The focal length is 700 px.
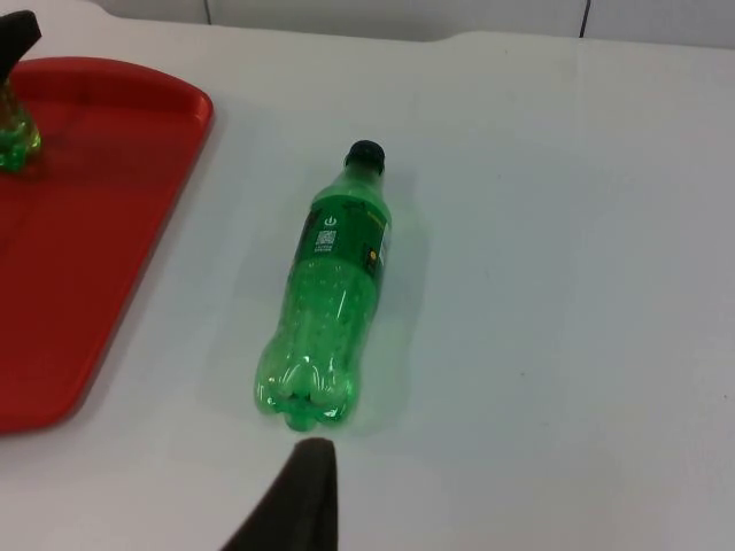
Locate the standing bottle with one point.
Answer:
(16,138)

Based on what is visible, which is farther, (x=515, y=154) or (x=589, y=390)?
(x=515, y=154)

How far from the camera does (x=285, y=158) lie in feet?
2.000

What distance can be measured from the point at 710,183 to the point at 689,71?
167 millimetres

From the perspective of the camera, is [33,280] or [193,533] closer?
[193,533]

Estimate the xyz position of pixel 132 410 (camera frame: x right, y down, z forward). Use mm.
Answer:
(-149, 73, 449)

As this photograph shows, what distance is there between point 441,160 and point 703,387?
27.8 cm

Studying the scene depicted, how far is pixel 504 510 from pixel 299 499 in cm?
33.6

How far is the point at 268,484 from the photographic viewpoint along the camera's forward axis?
41.4cm

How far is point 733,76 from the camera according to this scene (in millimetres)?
680

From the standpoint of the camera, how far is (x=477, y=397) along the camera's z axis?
0.450 metres

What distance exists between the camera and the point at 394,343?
1.570 feet

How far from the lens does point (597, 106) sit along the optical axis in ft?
2.137

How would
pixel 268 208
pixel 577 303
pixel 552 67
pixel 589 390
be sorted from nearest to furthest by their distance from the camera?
pixel 589 390 → pixel 577 303 → pixel 268 208 → pixel 552 67

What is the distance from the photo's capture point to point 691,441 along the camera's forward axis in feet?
1.404

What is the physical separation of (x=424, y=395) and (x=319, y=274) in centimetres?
10.3

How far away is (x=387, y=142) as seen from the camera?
622mm

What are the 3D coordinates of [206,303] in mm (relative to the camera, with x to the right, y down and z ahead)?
(-115, 6, 504)
